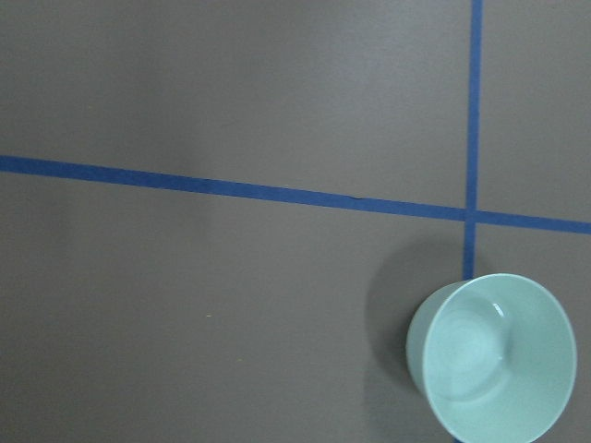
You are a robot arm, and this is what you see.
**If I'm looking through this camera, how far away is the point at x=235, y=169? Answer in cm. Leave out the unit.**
30.0

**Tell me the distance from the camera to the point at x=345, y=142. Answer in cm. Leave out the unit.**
31.8

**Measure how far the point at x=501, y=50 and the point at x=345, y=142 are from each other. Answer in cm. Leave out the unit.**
15.6

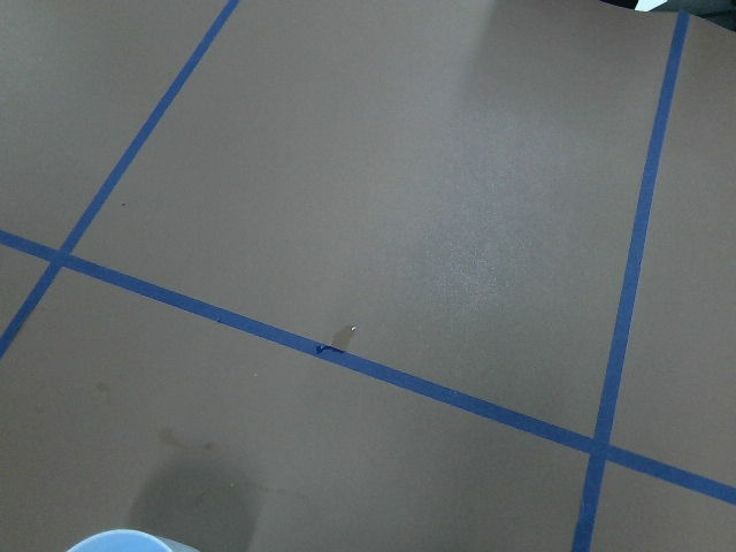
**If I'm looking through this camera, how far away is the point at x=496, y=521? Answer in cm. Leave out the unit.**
32.0

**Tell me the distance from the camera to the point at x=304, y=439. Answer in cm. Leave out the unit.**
34.1

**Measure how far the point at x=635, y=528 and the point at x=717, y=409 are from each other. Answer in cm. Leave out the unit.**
9.6

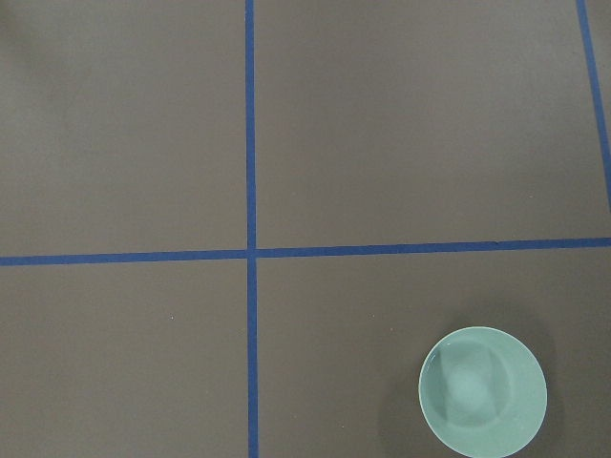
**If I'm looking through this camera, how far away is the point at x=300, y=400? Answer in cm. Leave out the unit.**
46.8

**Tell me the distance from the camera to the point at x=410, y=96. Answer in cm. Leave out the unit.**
52.1

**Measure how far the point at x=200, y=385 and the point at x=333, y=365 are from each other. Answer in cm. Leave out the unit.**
14.3

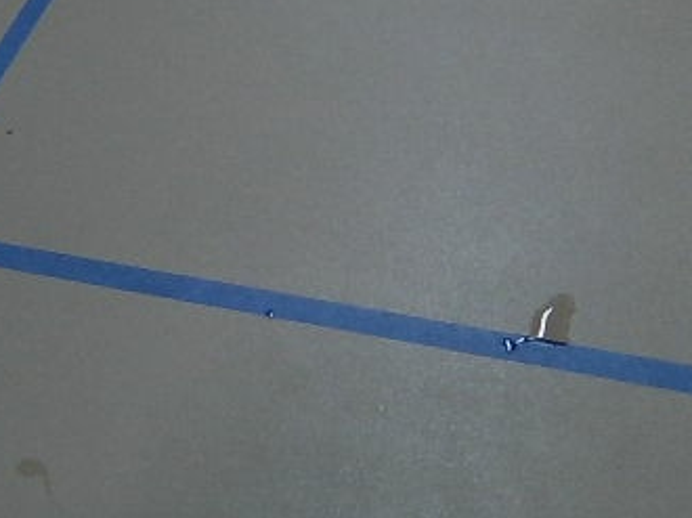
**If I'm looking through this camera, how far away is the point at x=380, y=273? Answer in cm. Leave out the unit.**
31.7

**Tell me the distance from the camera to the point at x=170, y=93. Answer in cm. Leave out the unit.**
36.9

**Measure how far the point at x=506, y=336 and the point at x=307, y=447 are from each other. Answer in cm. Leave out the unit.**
7.3

